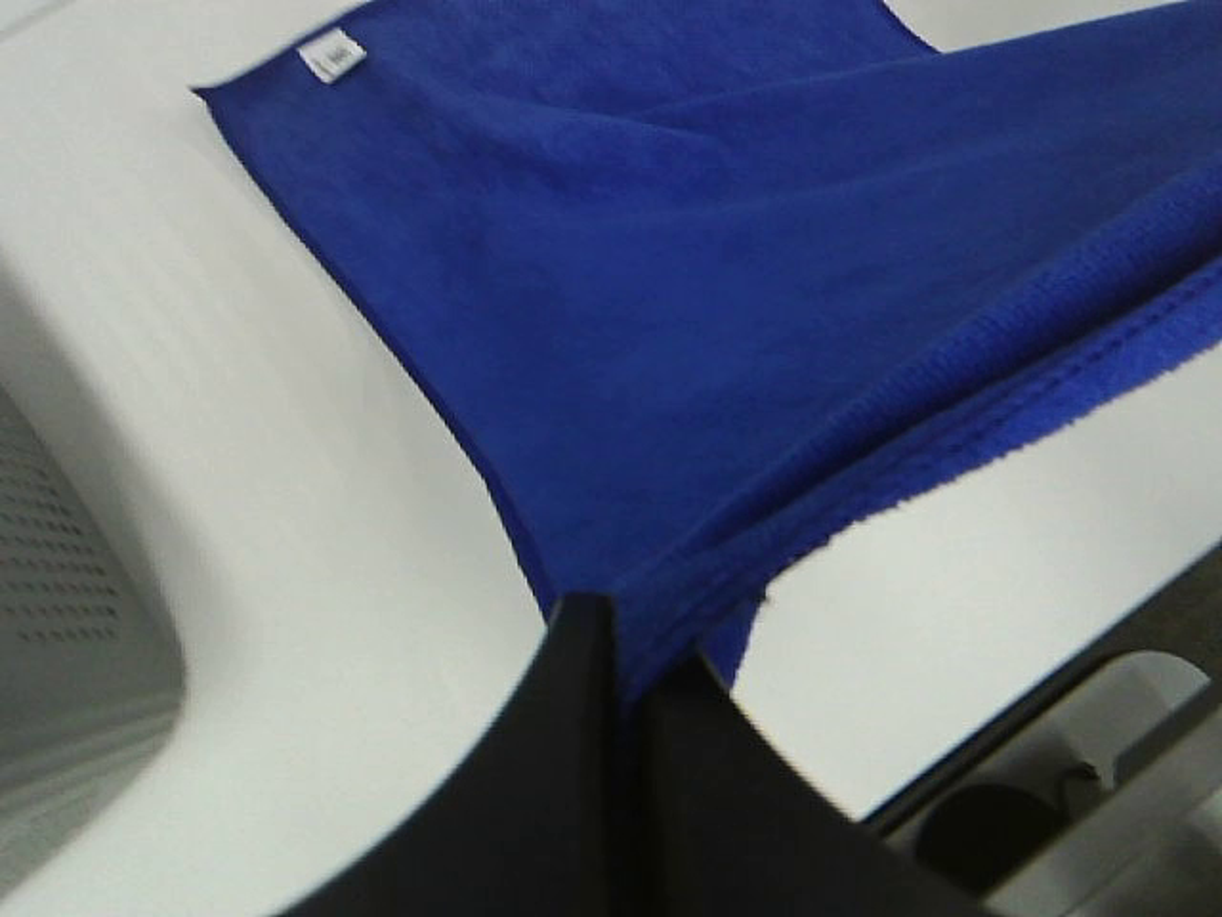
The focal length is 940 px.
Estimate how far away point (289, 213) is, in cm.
47.2
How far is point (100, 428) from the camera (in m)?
0.455
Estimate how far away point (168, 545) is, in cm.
44.4
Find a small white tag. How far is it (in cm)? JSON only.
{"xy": [335, 62], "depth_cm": 48.9}
